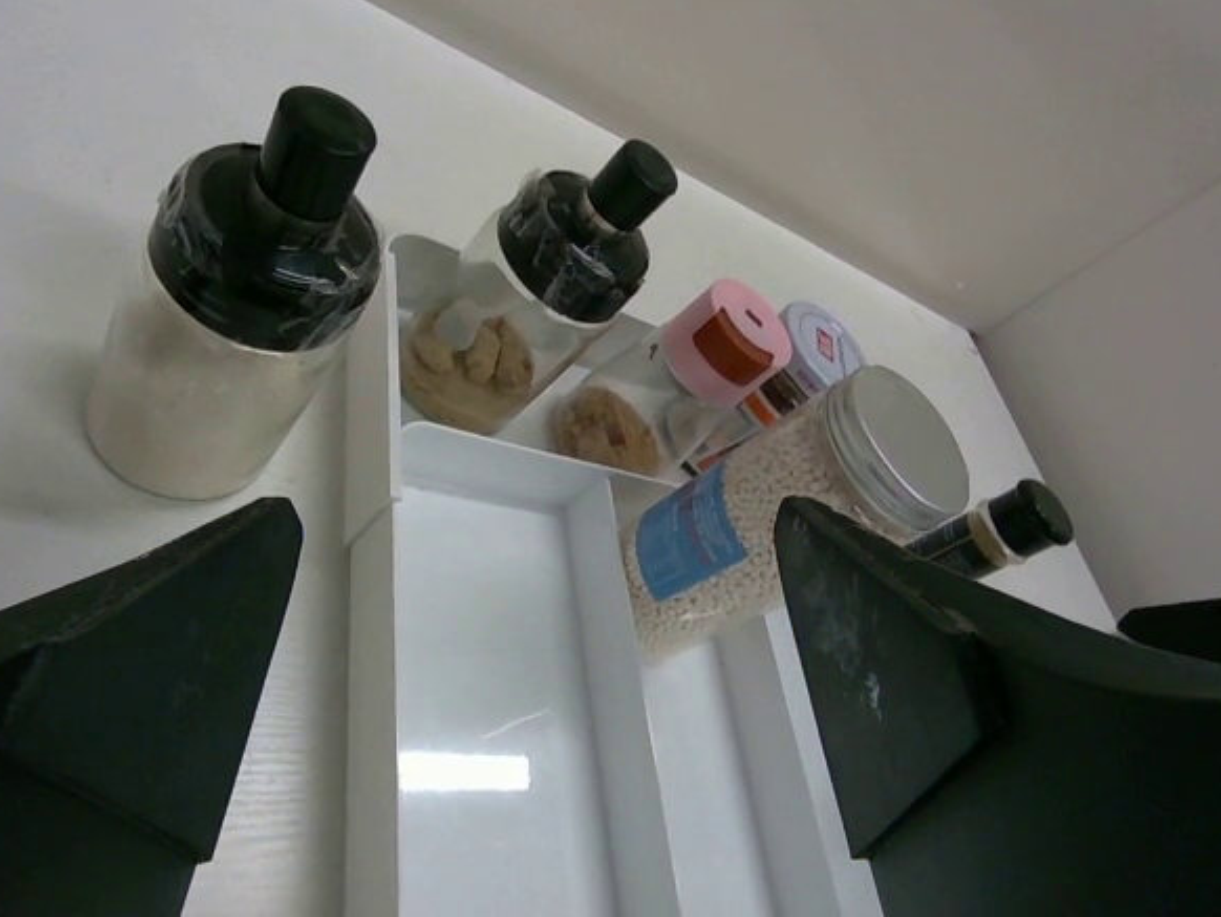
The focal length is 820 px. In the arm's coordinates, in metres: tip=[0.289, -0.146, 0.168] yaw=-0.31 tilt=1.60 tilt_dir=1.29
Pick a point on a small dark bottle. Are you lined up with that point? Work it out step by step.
Small dark bottle: pixel (1020, 523)
Where the gripper would land if lowered vertically: (248, 761)
Error right in the picture ≈ 0.349 m
Error up in the picture ≈ 0.169 m
Picture right, in the arm's axes = (cos(yaw), sin(yaw)) = (cos(-0.31), sin(-0.31)) = (0.952, -0.305)
Picture up, in the arm's axes = (-sin(yaw), cos(yaw)) = (0.305, 0.952)
Move = error right * picture right + error up * picture up = 0.349 * (0.952, -0.305) + 0.169 * (0.305, 0.952) = (0.384, 0.054) m
New position = tip + move = (0.289, -0.146) + (0.384, 0.054) = (0.673, -0.092) m
Length of the move = sqrt(0.384^2 + 0.054^2) = 0.388 m
Lined up (within 0.02 m)? 0.388 >= 0.02, so no
